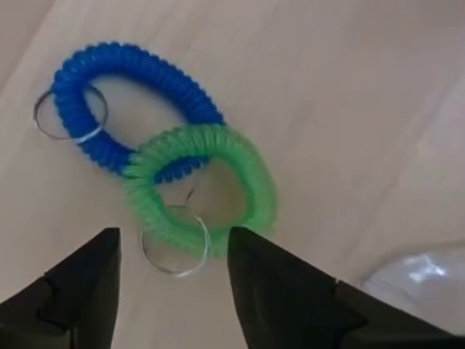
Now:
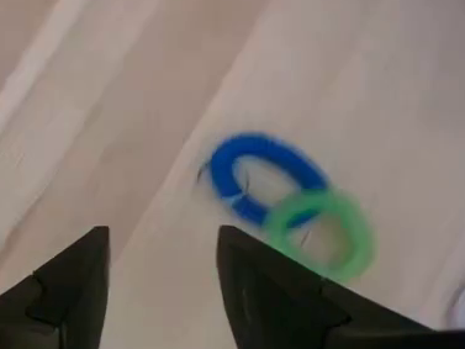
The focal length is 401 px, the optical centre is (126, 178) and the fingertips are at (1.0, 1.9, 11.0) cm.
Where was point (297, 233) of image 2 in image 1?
[178, 187]
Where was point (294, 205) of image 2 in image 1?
[173, 149]
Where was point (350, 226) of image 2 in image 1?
[249, 180]
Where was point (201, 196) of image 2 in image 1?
[42, 135]
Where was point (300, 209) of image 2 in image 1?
[182, 154]
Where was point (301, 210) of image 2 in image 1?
[184, 156]
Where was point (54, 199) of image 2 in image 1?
out of view
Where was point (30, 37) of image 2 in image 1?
out of view
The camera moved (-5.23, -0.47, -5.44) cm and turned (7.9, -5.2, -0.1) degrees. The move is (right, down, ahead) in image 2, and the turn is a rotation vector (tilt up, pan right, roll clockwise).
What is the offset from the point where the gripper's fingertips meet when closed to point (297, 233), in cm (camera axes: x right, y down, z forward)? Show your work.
In image 1: (178, 187)
Lens distortion: small
Without the rotation = (178, 187) rotated by (-7.9, 5.2, 0.1) degrees = (216, 244)
Disparity in x = 216 - 297 = -81 px
Pixels from centre = 216 - 126 = 90 px
Depth = (focal length · move right - pixels from centre · move ahead) / disparity = (401 · (-5.23) - 90 · (-5.44)) / (-81) = (-2097.23 - (-489.6)) / (-81) = -1607.63 / (-81) = 19.8 cm
Right of the camera = (x - centre x) · depth / focal length = (297 - 126) · 19.8 / 401 = 8.4 cm
Down from the camera = (y - centre y) · depth / focal length = (233 - 178) · 19.8 / 401 = 2.7 cm
From the fingertips = (right, down, depth) - fingertips = (8.4, 2.7, 19.8) - (1.0, 1.9, 11.0) = (7.4, 0.8, 8.8) cm
Would closing now pinch that exact spot? no
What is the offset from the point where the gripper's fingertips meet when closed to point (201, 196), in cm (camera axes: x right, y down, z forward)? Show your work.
In image 1: (42, 135)
Lens distortion: small
Without the rotation = (42, 135) rotated by (-7.9, 5.2, 0.1) degrees = (80, 191)
Disparity in x = 80 - 201 = -121 px
Pixels from centre = 80 - 126 = -46 px
Depth = (focal length · move right - pixels from centre · move ahead) / disparity = (401 · (-5.23) - (-46) · (-5.44)) / (-121) = (-2097.23 - 250.24) / (-121) = -2347.47 / (-121) = 19.4 cm
Right of the camera = (x - centre x) · depth / focal length = (201 - 126) · 19.4 / 401 = 3.6 cm
Down from the camera = (y - centre y) · depth / focal length = (196 - 178) · 19.4 / 401 = 0.9 cm
From the fingertips = (right, down, depth) - fingertips = (3.6, 0.9, 19.4) - (1.0, 1.9, 11.0) = (2.6, -1.0, 8.4) cm
Would closing now pinch that exact spot? no
